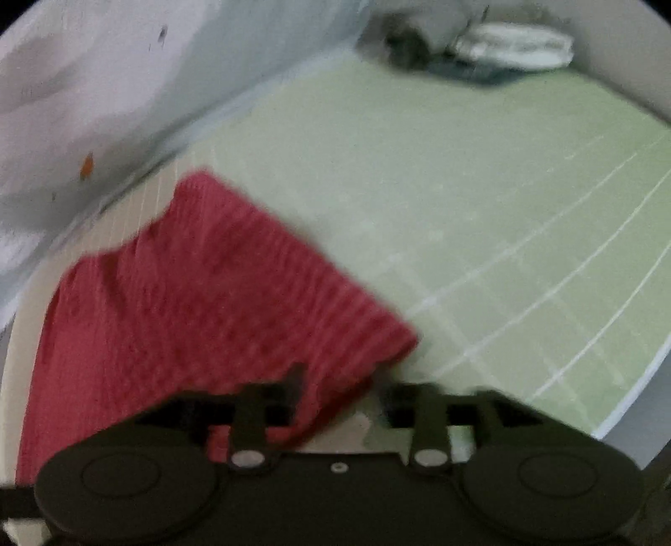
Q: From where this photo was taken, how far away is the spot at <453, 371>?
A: 0.179 metres
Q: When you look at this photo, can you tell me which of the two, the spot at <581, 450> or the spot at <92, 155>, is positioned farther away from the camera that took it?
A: the spot at <92, 155>
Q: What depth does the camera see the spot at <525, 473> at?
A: 0.045 metres
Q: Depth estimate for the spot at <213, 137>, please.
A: 0.508 metres
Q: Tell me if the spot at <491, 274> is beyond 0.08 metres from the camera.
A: yes
